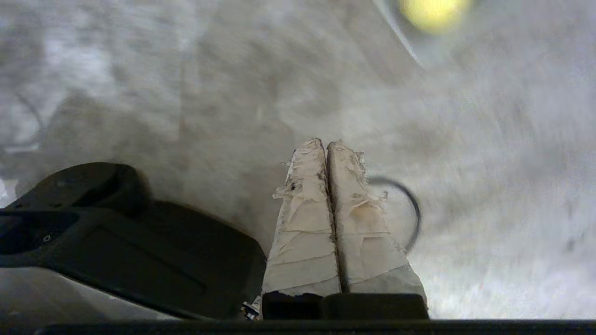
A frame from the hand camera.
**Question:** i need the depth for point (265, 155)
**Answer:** 44.9 cm

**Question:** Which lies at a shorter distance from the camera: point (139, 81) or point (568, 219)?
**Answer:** point (139, 81)

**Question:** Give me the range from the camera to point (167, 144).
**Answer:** 44.8 cm

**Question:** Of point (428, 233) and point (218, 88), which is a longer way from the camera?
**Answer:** point (428, 233)

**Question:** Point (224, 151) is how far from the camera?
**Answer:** 44.9 cm

